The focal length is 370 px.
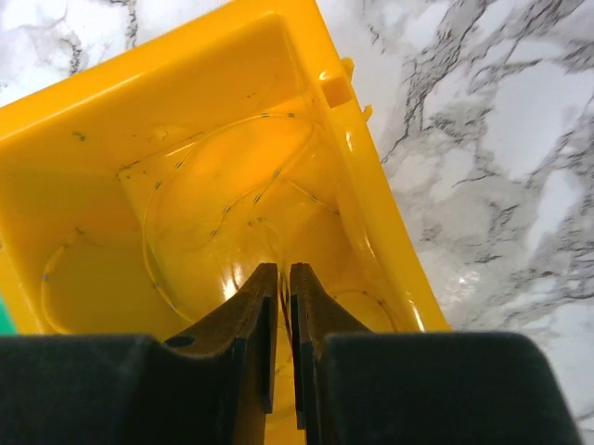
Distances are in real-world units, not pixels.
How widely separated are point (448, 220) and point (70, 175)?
0.165 m

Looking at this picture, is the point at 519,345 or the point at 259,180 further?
the point at 259,180

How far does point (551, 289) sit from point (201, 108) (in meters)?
0.178

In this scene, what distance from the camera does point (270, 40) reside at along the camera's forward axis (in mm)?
106

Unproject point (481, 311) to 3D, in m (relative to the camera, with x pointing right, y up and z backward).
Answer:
(0.088, -0.042, -0.175)

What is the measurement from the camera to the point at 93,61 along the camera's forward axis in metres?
0.185

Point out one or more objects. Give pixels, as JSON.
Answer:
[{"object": "thin yellow wire coil", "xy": [214, 156]}]

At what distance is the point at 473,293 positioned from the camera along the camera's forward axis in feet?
0.574

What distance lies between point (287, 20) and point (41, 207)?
10.2 centimetres

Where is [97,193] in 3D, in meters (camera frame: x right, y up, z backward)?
(-0.089, 0.014, -0.159)

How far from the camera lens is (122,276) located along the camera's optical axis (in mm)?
153

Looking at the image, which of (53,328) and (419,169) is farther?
(419,169)

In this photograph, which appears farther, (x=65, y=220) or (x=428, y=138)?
(x=428, y=138)

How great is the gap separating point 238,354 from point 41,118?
9.1 cm

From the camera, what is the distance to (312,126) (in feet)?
0.562

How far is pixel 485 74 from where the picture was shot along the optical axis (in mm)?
167

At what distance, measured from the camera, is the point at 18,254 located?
0.110 metres

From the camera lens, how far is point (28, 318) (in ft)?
0.359
